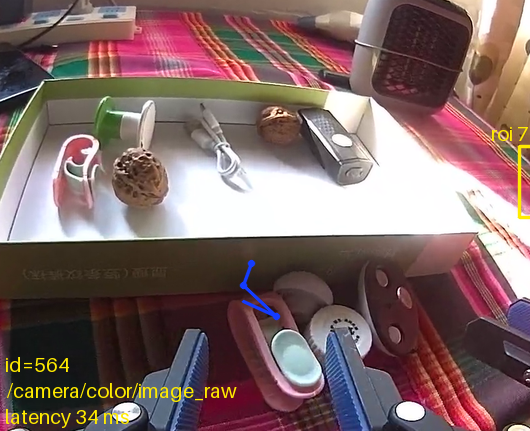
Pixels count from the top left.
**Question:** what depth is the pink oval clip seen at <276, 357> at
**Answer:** Roughly 12.5 cm from the viewpoint.

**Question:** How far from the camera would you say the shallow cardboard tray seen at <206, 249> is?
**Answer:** 14.0 cm from the camera.

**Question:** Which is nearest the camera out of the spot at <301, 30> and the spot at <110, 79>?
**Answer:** The spot at <110, 79> is closest.

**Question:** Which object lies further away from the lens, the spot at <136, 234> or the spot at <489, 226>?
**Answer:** The spot at <489, 226>, by depth.

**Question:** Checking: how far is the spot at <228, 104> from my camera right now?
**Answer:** 25.7 cm.

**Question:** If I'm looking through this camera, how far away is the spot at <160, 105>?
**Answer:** Close to 24.3 cm.

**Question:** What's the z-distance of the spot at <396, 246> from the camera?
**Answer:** Close to 17.0 cm.

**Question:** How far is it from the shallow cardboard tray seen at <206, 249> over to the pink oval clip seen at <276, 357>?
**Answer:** Approximately 4.7 cm.

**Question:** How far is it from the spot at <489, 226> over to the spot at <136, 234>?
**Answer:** Roughly 25.1 cm in a straight line.

